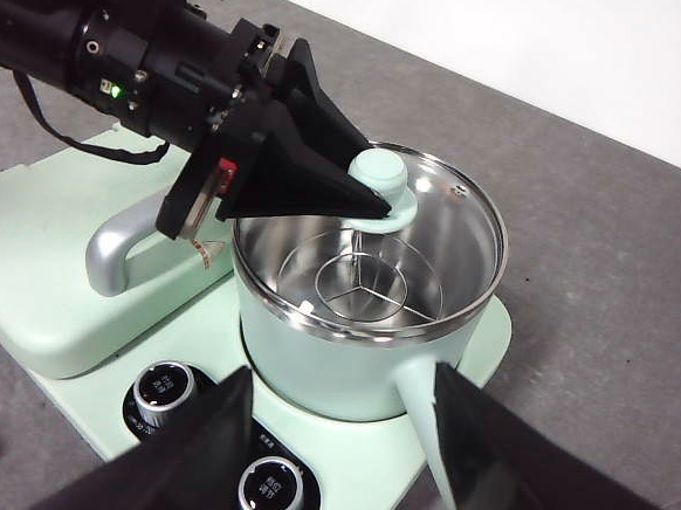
Input: Looking at this photo, would you say the spot at column 624, row 124 is nearer to the camera than the spot at column 345, row 202?
Output: no
Input: Given 50 centimetres, is the spot at column 204, row 179 nearer the camera than that?
Output: yes
Input: Please compute the straight-line distance between the spot at column 345, row 202 and the spot at column 43, row 507.
Output: 20.4 centimetres
Input: Say whether the spot at column 43, row 507 sits closer to the lens than the spot at column 270, row 145 does.
Output: yes
Input: Which is nearer to the camera, would you say: the spot at column 652, row 357 or the spot at column 547, row 2?
Output: the spot at column 652, row 357
Input: Q: distance between the spot at column 204, row 179 and the spot at column 270, row 145?
Output: 3.3 centimetres
